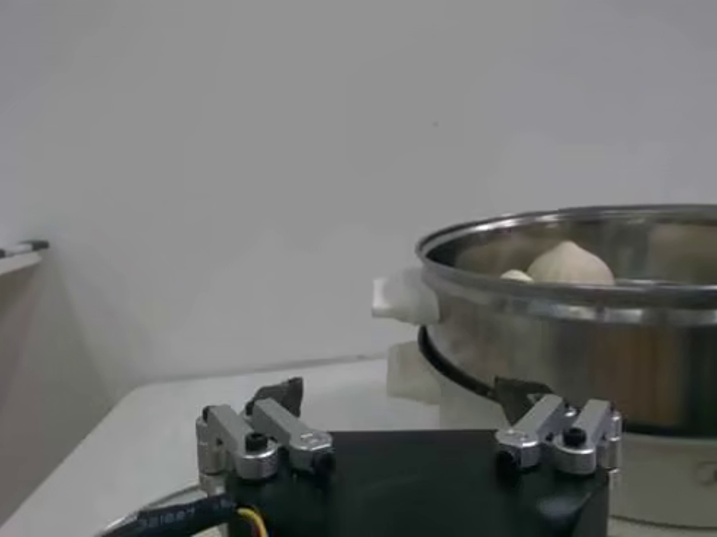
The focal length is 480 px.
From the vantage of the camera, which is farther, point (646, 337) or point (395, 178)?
point (395, 178)

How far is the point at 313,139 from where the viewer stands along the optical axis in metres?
0.627

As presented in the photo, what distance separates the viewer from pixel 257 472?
155mm

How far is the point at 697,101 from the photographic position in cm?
61.8

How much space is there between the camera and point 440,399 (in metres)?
0.316

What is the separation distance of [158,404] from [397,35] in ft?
1.839

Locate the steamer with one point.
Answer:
(634, 343)

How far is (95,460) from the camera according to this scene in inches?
20.50

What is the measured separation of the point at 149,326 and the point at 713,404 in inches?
26.01

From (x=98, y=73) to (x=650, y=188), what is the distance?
2.433ft

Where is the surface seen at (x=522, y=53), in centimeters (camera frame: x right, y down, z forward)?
(20.8, -27.3, 60.0)

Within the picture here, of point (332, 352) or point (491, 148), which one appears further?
point (332, 352)

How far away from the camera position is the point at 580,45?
0.599 m

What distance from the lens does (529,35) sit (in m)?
0.596

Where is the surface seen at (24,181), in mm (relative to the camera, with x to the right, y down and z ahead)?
(-437, -114, 639)

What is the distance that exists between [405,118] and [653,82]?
12.98 inches

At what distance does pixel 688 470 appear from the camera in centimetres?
22.0
